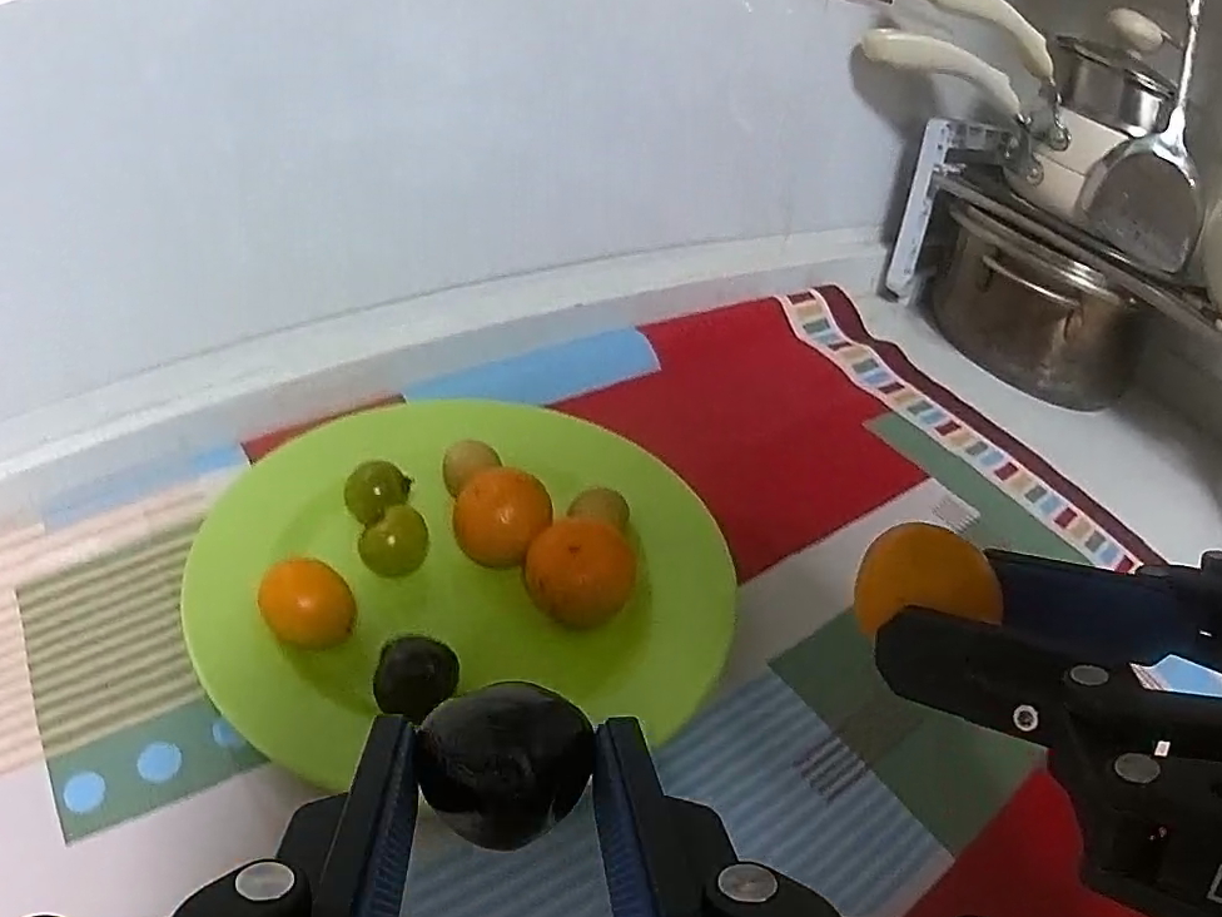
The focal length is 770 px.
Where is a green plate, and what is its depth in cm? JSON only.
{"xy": [655, 657], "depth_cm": 27.8}
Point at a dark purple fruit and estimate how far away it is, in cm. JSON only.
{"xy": [502, 758], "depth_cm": 10.5}
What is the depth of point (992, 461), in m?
0.41
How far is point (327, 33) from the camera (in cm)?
26.9
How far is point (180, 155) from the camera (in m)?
0.27
